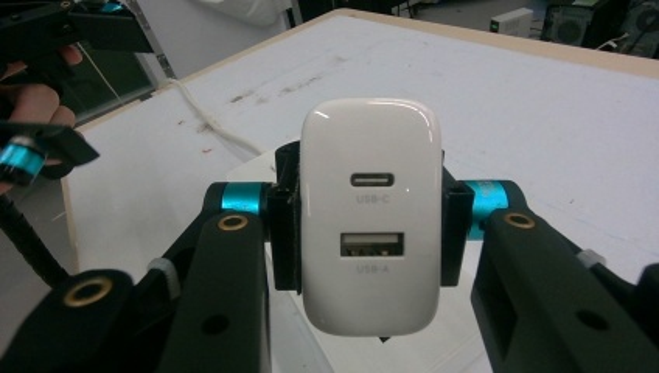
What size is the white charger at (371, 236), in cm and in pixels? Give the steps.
Actual span ≈ 5.9 cm
Edge pixels: (371, 98), (371, 334)
Span in the image = 334 - 98 = 236 px
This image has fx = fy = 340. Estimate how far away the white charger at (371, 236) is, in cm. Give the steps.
Depth = focal length * actual span / span in the image = 340 * 5.9 / 236 = 8.5 cm
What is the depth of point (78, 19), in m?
0.190
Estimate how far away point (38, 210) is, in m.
1.613
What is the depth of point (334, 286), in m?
0.085
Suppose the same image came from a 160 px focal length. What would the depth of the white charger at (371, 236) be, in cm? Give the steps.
Depth = focal length * actual span / span in the image = 160 * 5.9 / 236 = 4.0 cm
